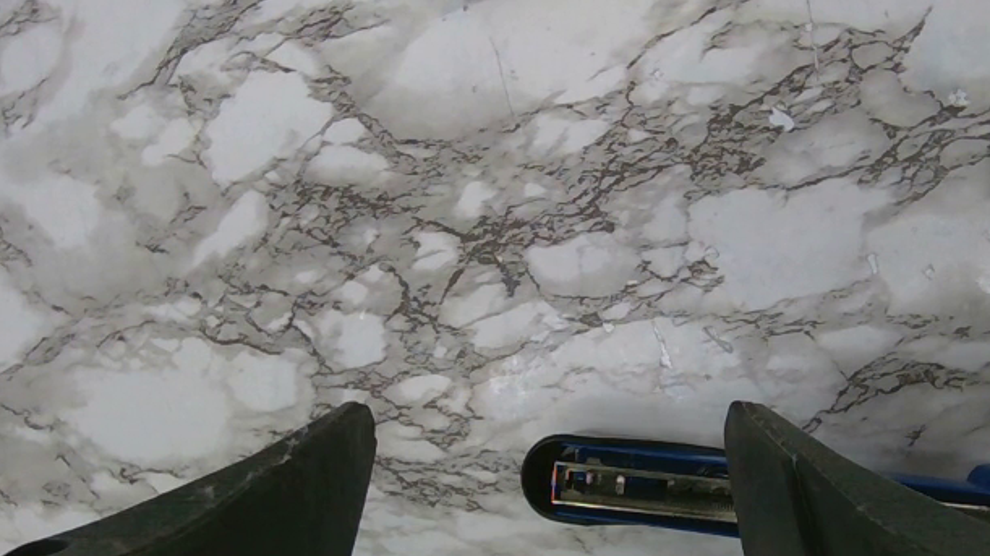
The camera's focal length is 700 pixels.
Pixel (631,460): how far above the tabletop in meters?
0.025
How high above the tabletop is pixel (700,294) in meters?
0.000
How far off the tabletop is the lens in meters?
0.241
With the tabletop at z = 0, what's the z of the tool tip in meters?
0.097
